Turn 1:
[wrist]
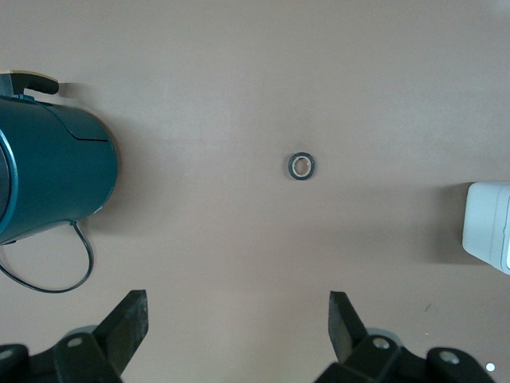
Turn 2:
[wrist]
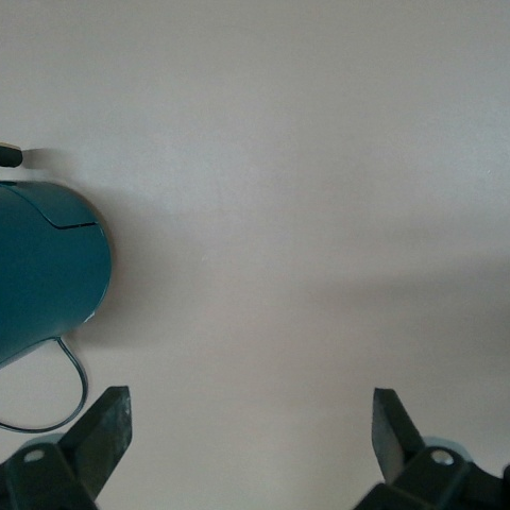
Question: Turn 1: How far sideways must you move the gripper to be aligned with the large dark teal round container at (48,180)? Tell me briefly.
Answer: Just about 0.284 metres to the left.

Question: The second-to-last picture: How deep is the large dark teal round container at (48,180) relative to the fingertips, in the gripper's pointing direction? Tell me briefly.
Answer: 0.272 metres ahead.

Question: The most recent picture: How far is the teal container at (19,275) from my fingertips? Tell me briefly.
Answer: approx 0.349 metres

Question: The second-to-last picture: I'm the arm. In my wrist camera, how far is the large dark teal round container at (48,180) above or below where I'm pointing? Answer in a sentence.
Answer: I'd say 0.060 metres up.

